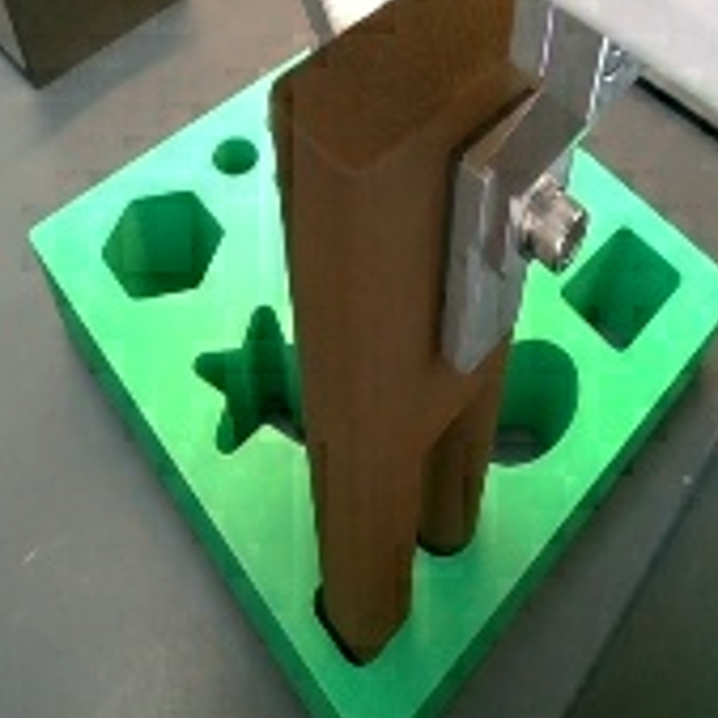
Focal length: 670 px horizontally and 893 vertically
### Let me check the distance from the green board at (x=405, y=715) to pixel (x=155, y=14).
40.2 centimeters

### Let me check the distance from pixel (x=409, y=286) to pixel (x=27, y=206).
31.6 centimeters

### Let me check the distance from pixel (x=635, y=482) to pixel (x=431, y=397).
18.0 centimeters

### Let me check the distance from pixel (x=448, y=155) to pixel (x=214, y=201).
20.7 centimeters

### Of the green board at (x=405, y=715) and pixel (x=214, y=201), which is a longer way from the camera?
pixel (x=214, y=201)

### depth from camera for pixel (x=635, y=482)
30.3 centimeters

